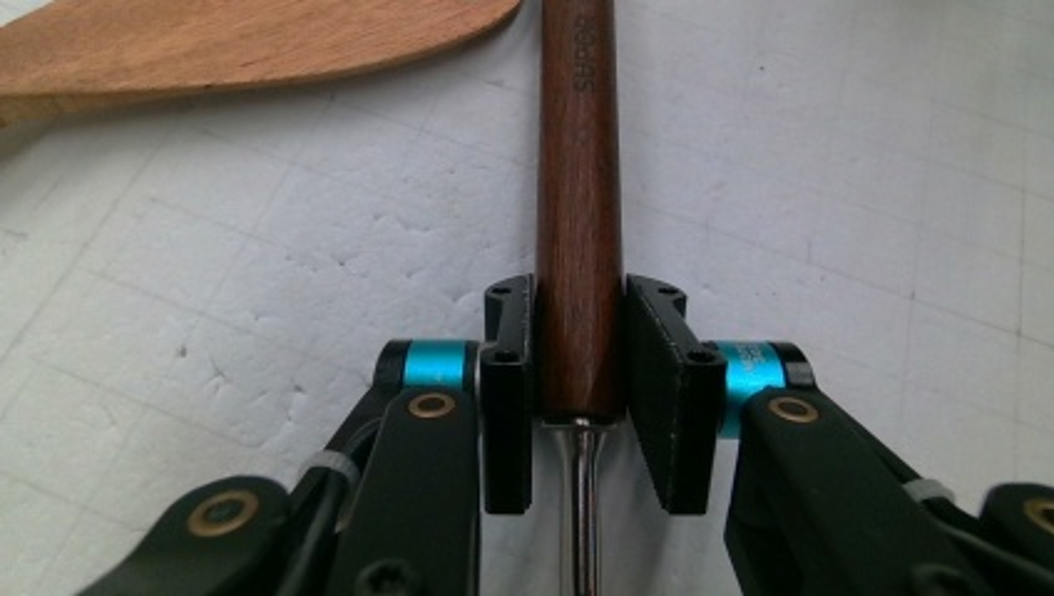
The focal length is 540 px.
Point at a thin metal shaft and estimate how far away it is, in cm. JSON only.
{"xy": [580, 435], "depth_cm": 8.7}
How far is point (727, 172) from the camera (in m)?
0.128
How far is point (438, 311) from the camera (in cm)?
11.3
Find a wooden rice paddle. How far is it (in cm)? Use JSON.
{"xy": [93, 53], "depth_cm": 11.4}
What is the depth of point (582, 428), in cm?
8.6
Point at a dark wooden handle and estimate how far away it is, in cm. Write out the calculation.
Pixel: (580, 217)
Edges: (540, 209), (617, 209)
Apparent size = 617 - 540 = 77 px
Physical size ~ 1.4 cm
Depth = focal length * physical size / apparent size = 540 * 1.4 / 77 = 9.8 cm
